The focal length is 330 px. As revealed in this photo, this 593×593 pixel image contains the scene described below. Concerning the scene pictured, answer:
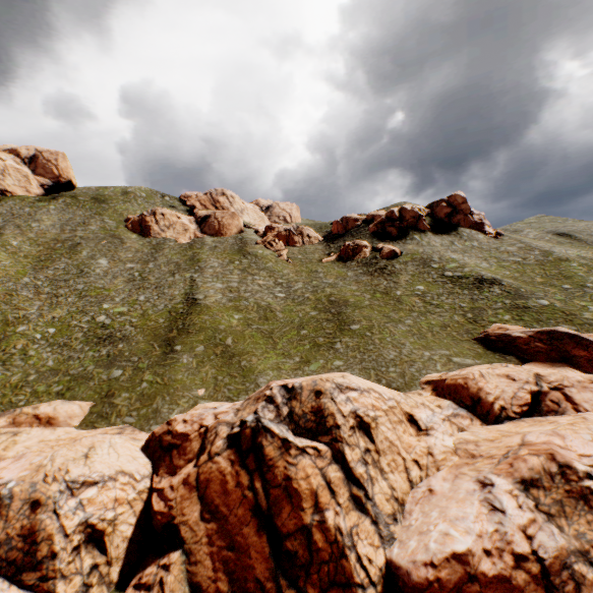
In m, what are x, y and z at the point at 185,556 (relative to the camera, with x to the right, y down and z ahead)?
(-5.81, 13.65, 16.76)

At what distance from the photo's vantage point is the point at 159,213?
237 ft

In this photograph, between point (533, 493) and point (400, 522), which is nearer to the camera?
point (533, 493)

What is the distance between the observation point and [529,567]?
42.5 ft

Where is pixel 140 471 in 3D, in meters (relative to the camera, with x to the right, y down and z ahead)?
(-9.87, 11.11, 20.45)

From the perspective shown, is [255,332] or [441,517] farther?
[255,332]

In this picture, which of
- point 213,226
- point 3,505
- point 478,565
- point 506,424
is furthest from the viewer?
point 213,226

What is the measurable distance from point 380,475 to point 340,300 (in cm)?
2951

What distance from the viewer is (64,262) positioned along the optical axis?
56056 mm

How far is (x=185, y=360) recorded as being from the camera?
35.5 m

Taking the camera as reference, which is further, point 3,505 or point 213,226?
point 213,226

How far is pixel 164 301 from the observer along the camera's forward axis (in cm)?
4777

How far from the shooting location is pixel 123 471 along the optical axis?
64.8 ft

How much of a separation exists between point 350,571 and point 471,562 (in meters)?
5.37

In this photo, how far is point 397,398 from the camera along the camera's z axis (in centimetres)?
2405

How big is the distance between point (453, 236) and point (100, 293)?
61.6 meters

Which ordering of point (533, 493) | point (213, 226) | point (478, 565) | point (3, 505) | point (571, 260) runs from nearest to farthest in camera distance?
point (478, 565) → point (533, 493) → point (3, 505) → point (571, 260) → point (213, 226)

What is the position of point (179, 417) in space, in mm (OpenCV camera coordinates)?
(-8140, 8441, 22504)

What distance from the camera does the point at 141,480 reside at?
20.1 m

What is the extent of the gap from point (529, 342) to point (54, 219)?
282 ft

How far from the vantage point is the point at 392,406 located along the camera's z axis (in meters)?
22.0

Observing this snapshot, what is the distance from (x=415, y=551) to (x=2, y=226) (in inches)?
3304

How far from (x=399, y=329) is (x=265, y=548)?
27.1 meters
